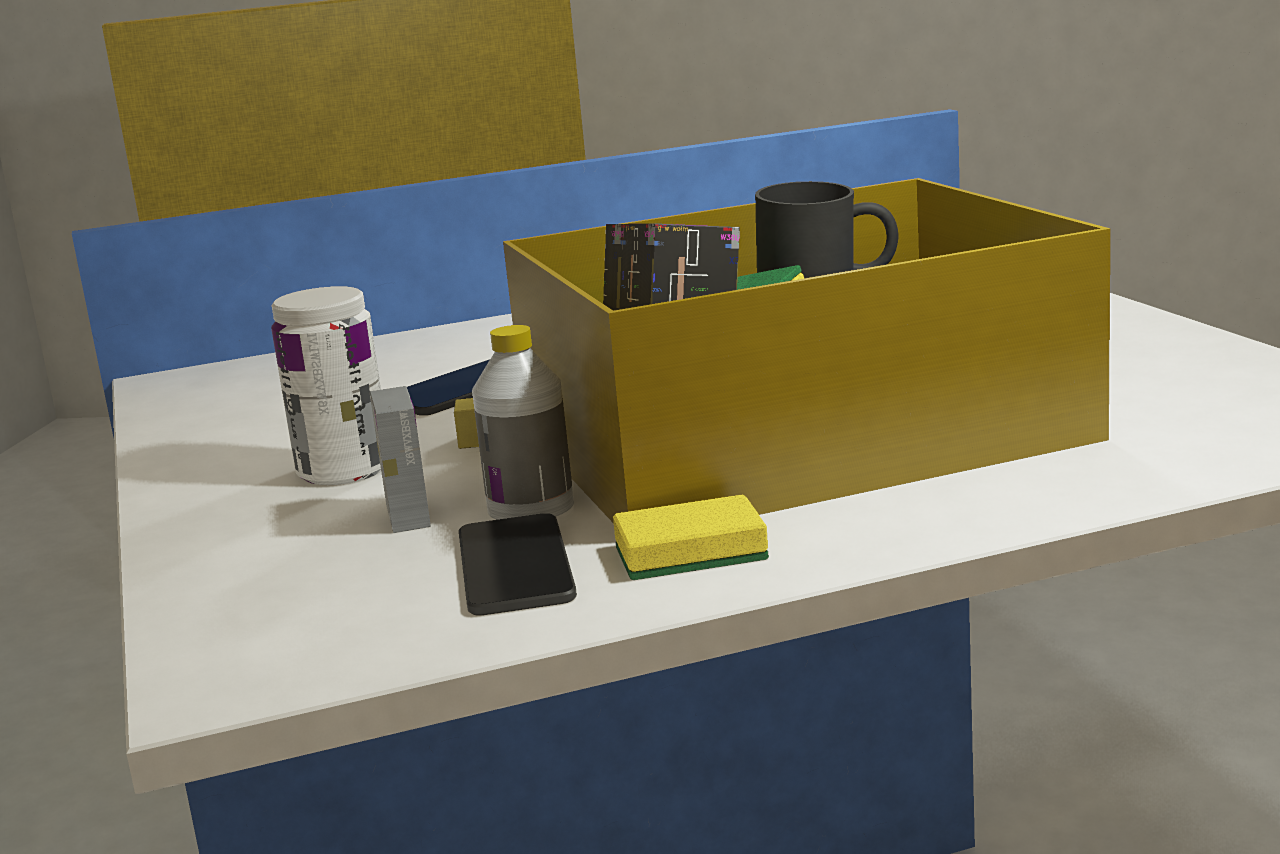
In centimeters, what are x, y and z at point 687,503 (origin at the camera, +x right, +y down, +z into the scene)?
(3.4, 5.4, 110.9)

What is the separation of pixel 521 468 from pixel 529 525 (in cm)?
4.5

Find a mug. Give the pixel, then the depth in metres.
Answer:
(814, 228), 1.246 metres

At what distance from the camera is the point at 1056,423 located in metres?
1.210

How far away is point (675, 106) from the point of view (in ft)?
13.622

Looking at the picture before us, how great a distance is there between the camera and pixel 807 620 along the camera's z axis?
3.327ft

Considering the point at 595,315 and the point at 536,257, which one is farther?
the point at 536,257

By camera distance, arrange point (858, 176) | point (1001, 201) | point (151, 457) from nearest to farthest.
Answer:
point (1001, 201) < point (151, 457) < point (858, 176)

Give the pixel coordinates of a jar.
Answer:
(328, 383)

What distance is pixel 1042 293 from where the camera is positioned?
3.848ft

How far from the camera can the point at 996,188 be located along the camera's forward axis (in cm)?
408.7

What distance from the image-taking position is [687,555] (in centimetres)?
105.5

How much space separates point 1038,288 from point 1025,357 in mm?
53

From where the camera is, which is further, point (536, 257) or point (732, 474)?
point (536, 257)

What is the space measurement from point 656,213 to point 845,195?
558mm

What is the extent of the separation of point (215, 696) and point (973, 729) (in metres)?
1.827

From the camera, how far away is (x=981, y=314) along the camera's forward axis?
1.161m

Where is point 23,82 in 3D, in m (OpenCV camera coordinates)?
(-1.753, -0.980, 4.427)

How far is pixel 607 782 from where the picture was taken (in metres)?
2.015
